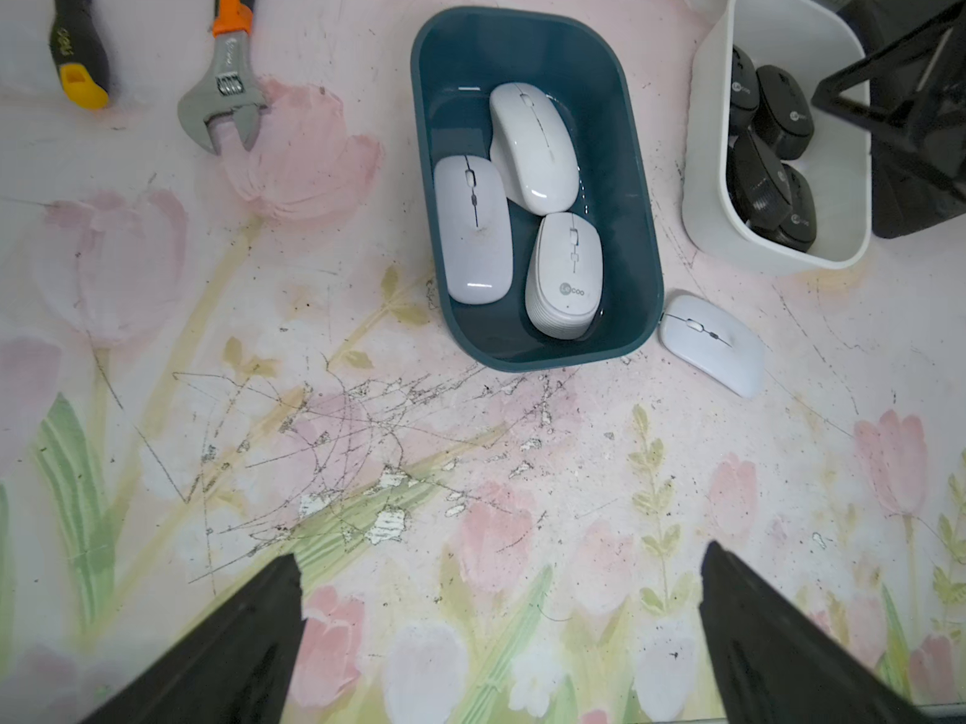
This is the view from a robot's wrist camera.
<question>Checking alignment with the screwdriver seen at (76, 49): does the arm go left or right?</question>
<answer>Left</answer>
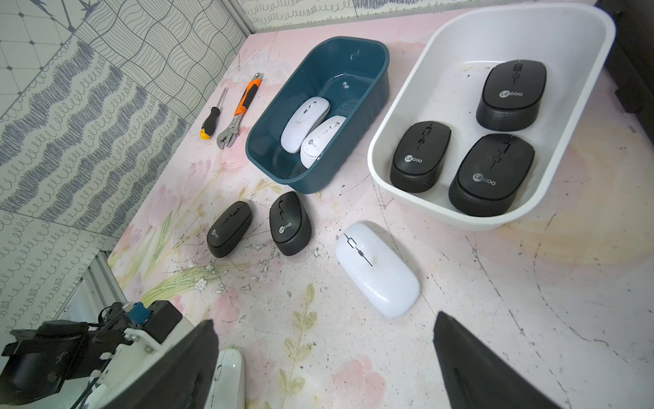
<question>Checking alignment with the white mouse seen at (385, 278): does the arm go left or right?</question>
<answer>Right</answer>
